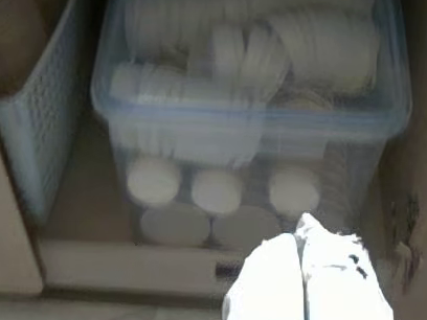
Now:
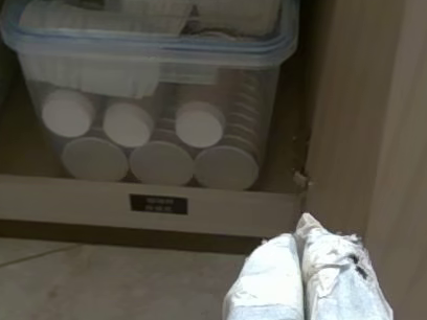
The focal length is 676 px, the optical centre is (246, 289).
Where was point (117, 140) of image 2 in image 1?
[204, 206]
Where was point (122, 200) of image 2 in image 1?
[207, 268]
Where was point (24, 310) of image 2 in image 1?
out of view
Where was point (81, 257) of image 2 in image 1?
out of view
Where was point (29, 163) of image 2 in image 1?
[104, 226]
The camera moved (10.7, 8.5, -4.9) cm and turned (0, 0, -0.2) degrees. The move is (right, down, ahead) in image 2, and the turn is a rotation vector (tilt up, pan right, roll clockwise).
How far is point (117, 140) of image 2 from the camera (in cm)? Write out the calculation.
Same point in image 1: (204, 206)
Lens distortion: small
Corrected for the turn = (204, 206) rotated by (0, 0, 0.2) degrees = (204, 206)
Disparity in x = 204 - 117 = 87 px
Pixels from centre = 204 - 246 = -42 px
Depth = (focal length * move right - pixels from centre * move ahead) / disparity = (676 * 10.7 - (-42) * (-4.9)) / 87 = (7233.2 - 205.8) / 87 = 7027.4 / 87 = 80.8 cm
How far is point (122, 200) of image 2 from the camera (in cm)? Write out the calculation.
Same point in image 1: (207, 268)
Lens distortion: small
Corrected for the turn = (207, 268) rotated by (0, 0, 0.2) degrees = (207, 268)
Disparity in x = 207 - 122 = 85 px
Pixels from centre = 207 - 246 = -39 px
Depth = (focal length * move right - pixels from centre * move ahead) / disparity = (676 * 10.7 - (-39) * (-4.9)) / 85 = (7233.2 - 191.1) / 85 = 7042.1 / 85 = 82.8 cm
